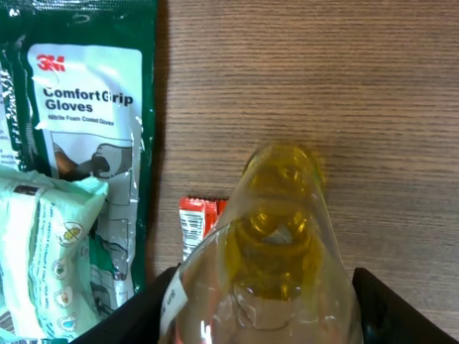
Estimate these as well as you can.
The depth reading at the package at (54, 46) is 16.8 centimetres.
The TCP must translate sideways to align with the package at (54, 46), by 11.4 centimetres left.
